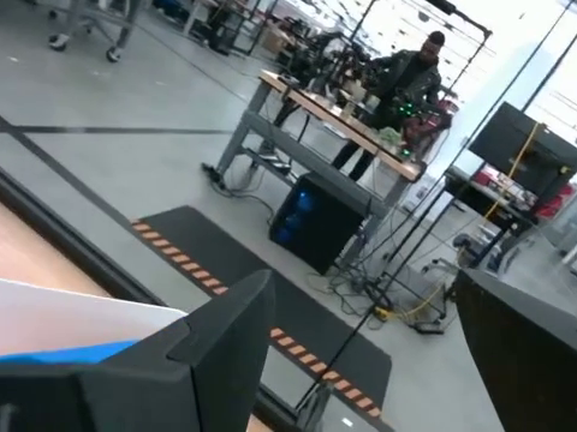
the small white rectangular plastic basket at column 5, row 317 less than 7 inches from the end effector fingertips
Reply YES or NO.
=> NO
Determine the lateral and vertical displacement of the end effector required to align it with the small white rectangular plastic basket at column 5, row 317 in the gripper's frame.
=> left 9.1 inches and down 3.9 inches
